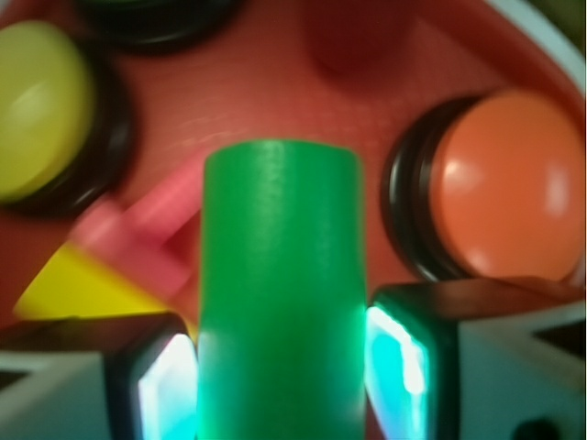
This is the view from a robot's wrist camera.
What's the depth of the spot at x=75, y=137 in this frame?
approximately 0.104 m
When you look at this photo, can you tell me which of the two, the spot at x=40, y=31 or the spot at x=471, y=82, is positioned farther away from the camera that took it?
the spot at x=471, y=82
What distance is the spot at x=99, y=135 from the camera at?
approximately 0.112 m
